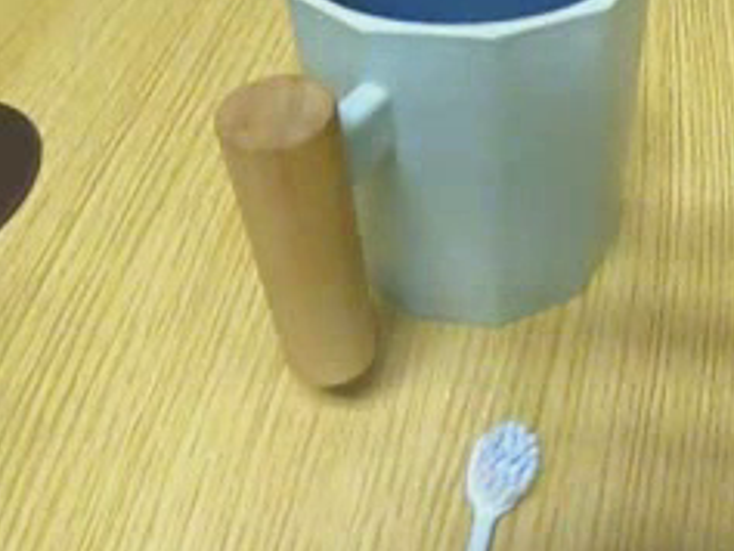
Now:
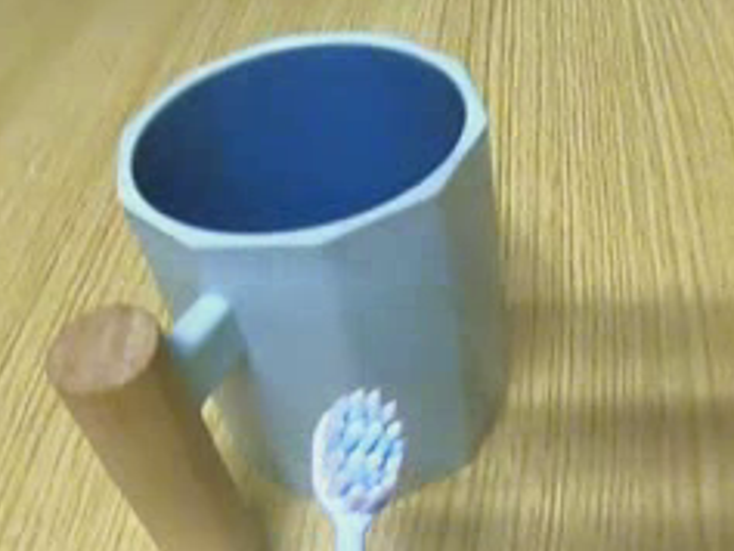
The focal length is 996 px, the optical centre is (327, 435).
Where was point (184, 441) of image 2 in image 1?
[334, 216]
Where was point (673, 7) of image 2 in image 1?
out of view
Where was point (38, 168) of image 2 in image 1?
out of view
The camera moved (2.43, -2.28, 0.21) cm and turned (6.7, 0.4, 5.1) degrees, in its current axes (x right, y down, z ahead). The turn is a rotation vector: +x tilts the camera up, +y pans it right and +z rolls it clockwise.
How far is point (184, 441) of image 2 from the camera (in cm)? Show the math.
Same point in image 1: (334, 216)
Lens distortion: too large to triangulate
Depth ≈ 18.5 cm
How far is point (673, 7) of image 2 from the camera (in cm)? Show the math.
Same point in image 1: out of view, so can't triangulate
Depth ≈ 38.0 cm
